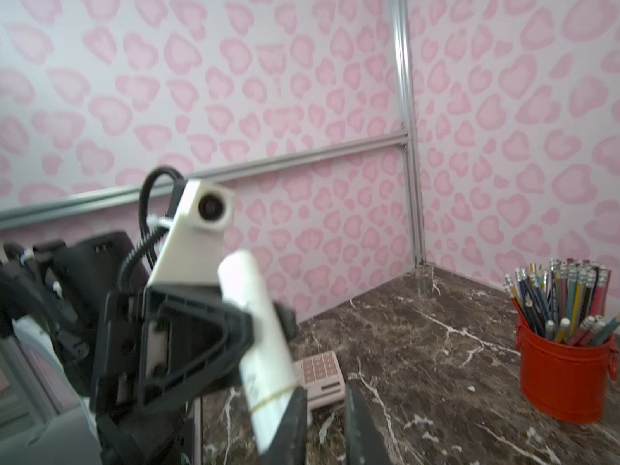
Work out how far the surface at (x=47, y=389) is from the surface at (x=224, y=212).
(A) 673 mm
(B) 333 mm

A

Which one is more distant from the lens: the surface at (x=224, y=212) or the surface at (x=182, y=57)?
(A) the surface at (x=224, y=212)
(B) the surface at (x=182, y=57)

B

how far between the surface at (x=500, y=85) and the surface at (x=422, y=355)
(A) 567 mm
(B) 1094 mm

A

